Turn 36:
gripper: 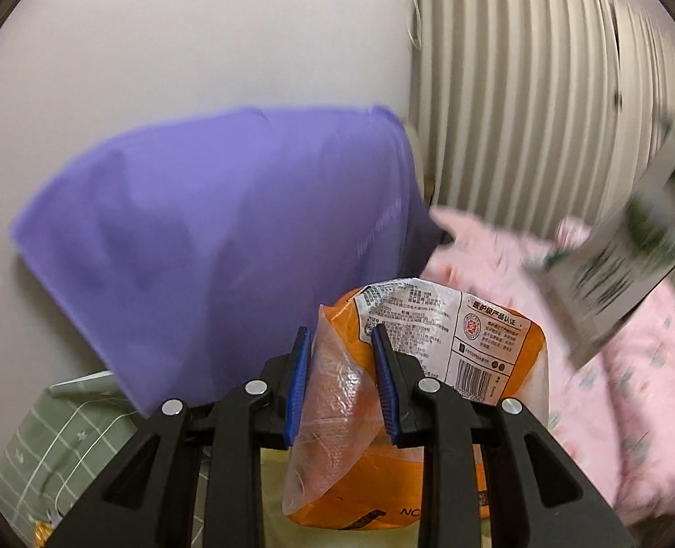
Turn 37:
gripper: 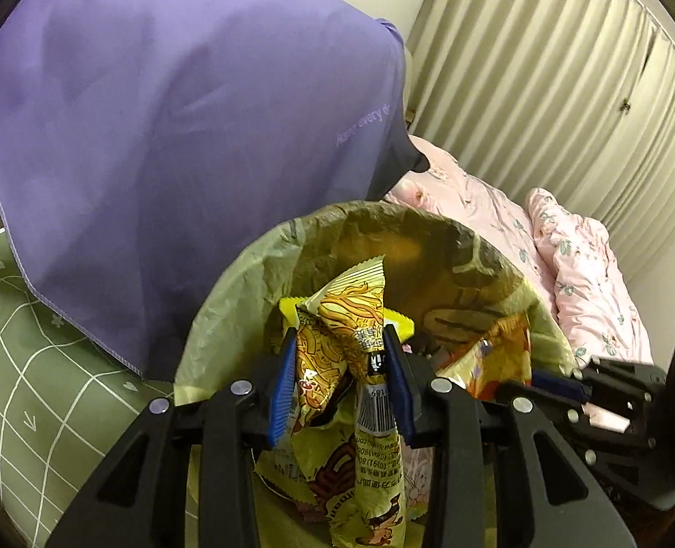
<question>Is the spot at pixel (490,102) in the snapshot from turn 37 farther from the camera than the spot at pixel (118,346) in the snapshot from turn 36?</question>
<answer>yes</answer>
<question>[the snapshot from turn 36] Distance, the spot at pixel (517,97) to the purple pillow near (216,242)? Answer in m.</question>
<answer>1.863</answer>
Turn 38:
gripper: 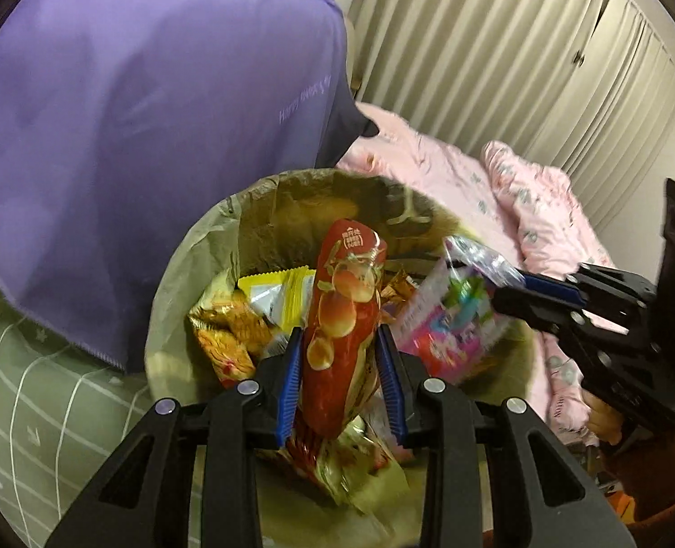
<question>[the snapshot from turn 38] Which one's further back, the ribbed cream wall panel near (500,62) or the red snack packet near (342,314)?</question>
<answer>ribbed cream wall panel</answer>
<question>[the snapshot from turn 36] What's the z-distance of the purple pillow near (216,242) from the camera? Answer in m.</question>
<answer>0.233</answer>
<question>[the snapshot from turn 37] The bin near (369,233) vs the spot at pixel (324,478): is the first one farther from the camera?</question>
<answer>yes</answer>
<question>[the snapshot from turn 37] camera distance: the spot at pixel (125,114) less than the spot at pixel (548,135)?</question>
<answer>yes</answer>
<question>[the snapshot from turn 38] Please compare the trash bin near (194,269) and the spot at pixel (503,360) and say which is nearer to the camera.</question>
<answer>trash bin near (194,269)</answer>
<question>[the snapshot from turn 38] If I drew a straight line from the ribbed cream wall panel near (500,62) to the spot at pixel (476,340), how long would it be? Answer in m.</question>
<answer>1.914</answer>
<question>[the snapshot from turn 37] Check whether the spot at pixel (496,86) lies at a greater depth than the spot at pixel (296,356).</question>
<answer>yes</answer>
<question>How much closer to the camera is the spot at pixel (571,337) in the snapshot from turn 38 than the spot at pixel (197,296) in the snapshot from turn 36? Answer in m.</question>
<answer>0.121</answer>
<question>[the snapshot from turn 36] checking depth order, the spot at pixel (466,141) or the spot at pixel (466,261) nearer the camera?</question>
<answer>spot at pixel (466,261)</answer>
